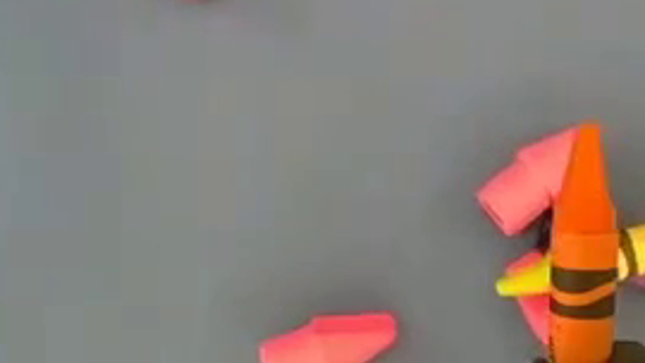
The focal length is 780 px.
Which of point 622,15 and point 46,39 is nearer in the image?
point 622,15

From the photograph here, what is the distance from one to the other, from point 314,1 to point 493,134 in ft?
0.137

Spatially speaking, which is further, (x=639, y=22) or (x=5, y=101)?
(x=5, y=101)

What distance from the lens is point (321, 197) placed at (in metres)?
0.149

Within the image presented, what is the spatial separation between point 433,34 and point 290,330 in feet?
0.204

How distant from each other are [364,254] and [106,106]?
56mm

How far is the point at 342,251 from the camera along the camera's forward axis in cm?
14.8

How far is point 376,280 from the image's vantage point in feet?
0.482

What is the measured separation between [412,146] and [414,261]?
0.022 metres

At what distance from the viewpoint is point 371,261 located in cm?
14.7

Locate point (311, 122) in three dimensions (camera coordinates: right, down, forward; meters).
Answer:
(-0.001, -0.011, 0.150)

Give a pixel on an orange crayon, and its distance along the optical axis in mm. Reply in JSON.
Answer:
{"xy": [579, 321], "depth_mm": 91}

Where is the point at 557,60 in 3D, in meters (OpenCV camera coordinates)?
(0.044, -0.023, 0.141)

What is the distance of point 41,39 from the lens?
0.524 feet

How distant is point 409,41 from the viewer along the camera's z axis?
147 millimetres

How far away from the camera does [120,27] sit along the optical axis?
0.157 meters

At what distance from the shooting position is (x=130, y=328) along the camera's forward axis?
156mm
